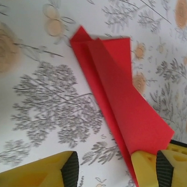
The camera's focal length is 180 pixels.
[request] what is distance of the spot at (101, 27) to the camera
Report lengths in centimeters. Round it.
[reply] 15
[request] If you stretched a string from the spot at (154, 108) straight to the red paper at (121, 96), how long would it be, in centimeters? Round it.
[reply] 12
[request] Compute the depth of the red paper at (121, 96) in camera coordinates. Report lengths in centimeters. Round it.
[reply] 14
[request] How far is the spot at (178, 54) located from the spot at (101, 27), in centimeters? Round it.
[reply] 16
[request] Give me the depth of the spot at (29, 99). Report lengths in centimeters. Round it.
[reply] 12
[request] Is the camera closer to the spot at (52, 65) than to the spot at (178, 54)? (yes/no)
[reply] yes
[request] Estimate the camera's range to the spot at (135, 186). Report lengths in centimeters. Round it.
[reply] 24
